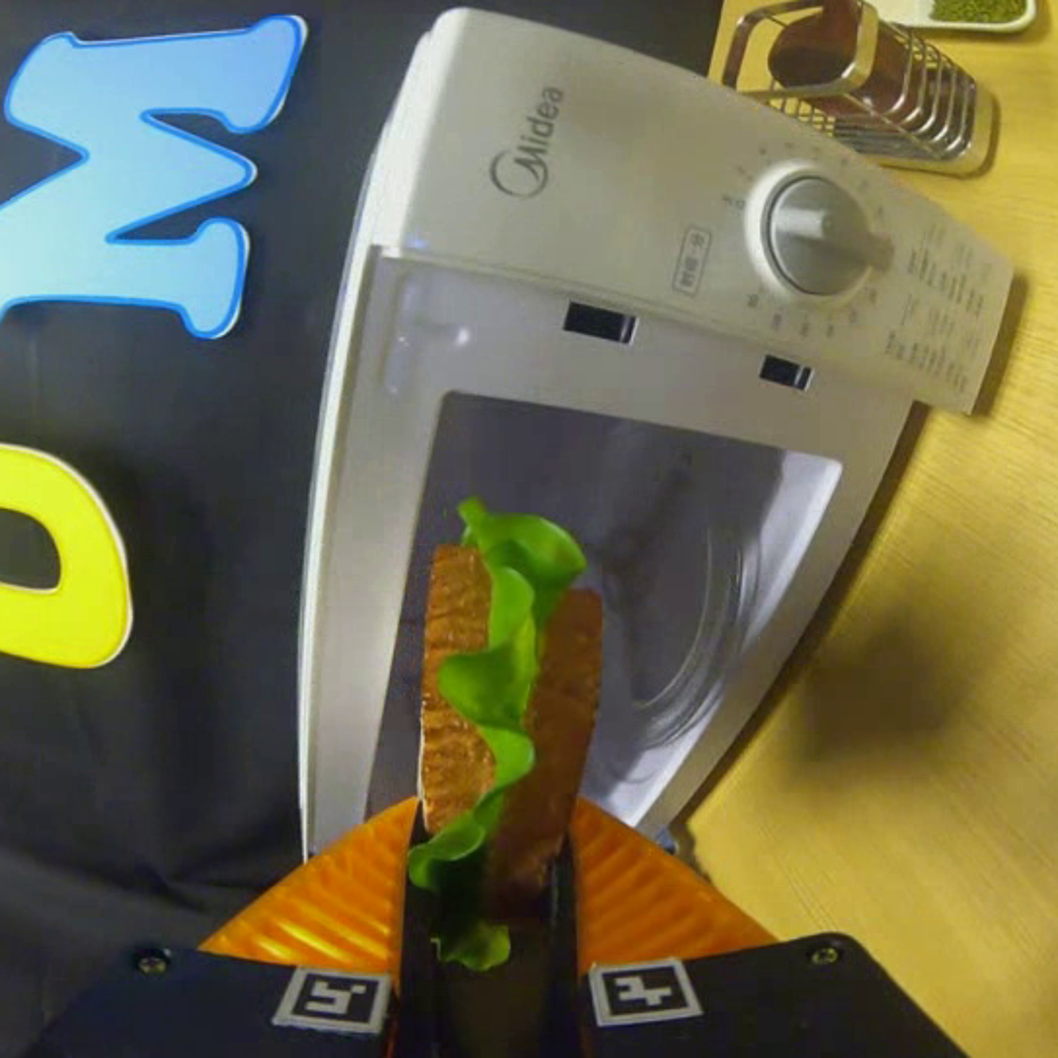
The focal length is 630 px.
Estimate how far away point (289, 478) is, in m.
0.527
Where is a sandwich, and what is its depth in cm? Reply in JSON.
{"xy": [507, 710], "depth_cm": 10.8}
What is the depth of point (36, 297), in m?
0.411
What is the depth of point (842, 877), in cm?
24.0
